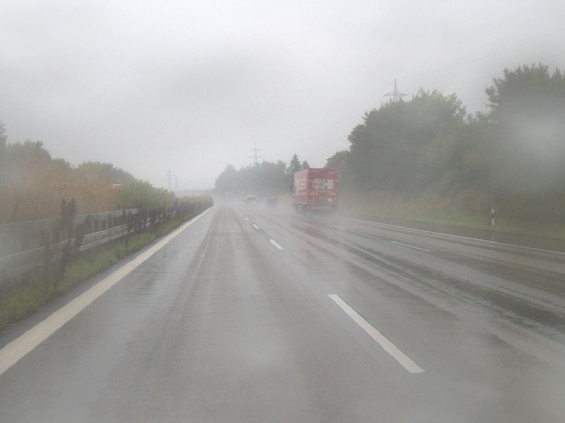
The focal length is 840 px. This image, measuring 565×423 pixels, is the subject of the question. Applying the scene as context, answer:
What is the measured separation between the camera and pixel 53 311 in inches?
418

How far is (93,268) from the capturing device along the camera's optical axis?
1629cm

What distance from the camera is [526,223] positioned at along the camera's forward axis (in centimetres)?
4650

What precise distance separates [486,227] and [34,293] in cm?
3620

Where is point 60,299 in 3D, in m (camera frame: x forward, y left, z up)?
(12.62, 3.38, -1.27)

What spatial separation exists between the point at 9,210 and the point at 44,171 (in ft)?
5.34

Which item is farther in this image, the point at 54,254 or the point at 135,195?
the point at 135,195

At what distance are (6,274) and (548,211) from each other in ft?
128

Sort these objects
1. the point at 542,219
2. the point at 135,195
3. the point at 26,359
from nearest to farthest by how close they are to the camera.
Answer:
1. the point at 26,359
2. the point at 135,195
3. the point at 542,219

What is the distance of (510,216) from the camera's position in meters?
49.1

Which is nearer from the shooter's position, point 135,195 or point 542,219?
point 135,195

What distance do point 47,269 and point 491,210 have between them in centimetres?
3523

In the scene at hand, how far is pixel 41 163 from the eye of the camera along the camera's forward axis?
18.7m

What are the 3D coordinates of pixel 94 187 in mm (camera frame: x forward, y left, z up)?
(25239, 5733, 683)

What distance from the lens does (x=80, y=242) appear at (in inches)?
603

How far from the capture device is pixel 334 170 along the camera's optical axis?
231 feet

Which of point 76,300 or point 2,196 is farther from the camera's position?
point 2,196

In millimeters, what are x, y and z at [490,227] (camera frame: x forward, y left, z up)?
(44432, -10868, -799)

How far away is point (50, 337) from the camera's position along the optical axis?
8.99 meters

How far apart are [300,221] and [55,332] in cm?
6125

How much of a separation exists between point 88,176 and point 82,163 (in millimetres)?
544

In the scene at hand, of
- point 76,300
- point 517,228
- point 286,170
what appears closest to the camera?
point 76,300

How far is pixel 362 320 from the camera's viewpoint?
34.5 ft
